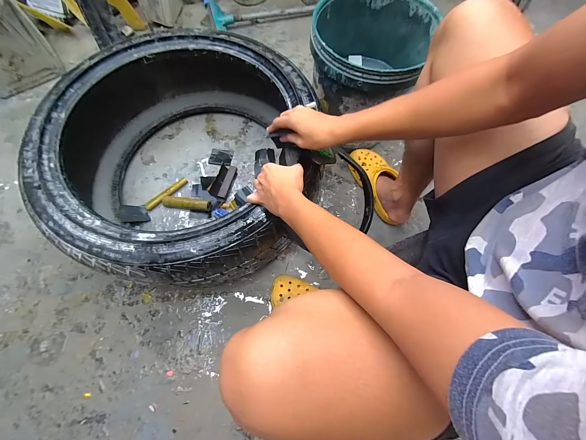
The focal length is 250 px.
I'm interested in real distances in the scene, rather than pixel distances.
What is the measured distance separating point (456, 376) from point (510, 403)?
0.092ft

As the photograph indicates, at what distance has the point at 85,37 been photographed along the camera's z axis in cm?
103.8

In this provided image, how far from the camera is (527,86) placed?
0.267 m

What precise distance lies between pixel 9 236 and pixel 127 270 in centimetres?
59.0

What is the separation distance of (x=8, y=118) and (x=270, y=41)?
99.7 cm

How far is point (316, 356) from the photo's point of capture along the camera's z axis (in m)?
0.206

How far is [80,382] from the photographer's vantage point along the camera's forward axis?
1.929 feet

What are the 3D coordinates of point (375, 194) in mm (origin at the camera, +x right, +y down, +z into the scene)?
(236, -73, 702)

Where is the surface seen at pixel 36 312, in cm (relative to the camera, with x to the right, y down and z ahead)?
(-66.3, 24.0, 64.1)

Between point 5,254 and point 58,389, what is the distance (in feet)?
1.359

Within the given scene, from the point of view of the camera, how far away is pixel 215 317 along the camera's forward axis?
63.3 centimetres

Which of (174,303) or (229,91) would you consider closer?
(174,303)

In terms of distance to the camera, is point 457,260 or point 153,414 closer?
point 457,260

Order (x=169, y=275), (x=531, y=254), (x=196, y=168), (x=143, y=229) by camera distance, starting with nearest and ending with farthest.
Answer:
1. (x=531, y=254)
2. (x=169, y=275)
3. (x=143, y=229)
4. (x=196, y=168)

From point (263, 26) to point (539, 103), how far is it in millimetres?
1114

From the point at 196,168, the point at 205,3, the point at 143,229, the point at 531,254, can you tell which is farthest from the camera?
the point at 205,3

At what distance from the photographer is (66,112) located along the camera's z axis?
1.889 feet

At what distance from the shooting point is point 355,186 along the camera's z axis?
2.558ft

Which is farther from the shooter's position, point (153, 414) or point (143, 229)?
point (143, 229)

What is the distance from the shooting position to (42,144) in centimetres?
53.1

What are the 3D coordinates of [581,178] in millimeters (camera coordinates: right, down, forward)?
(283, -41, 241)

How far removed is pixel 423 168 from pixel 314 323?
0.452 metres

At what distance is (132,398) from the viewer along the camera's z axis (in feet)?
1.889
